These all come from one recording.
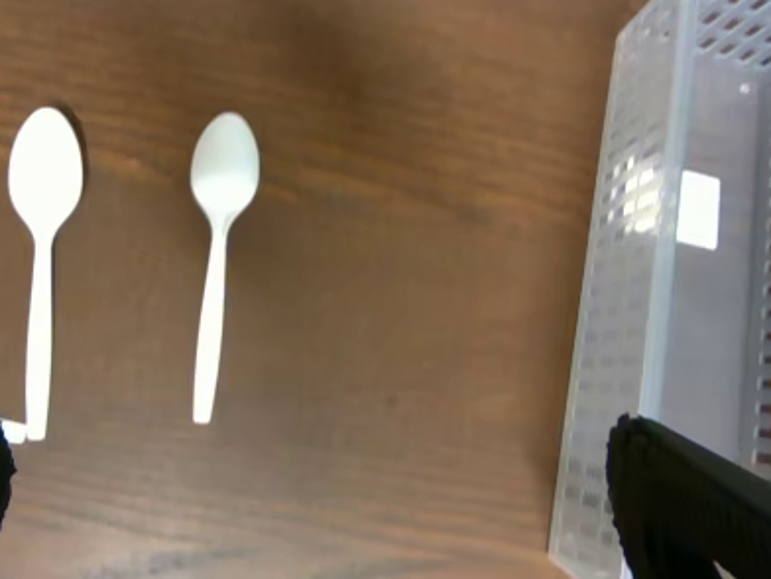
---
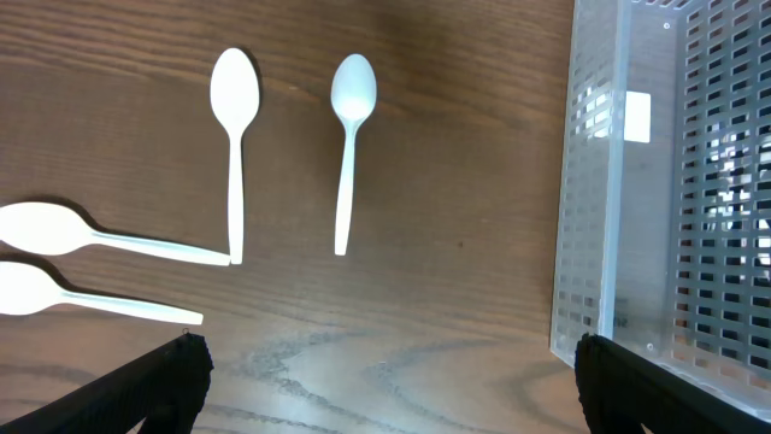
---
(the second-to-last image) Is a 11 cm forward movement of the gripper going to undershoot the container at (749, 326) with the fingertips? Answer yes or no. yes
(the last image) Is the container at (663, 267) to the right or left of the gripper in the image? right
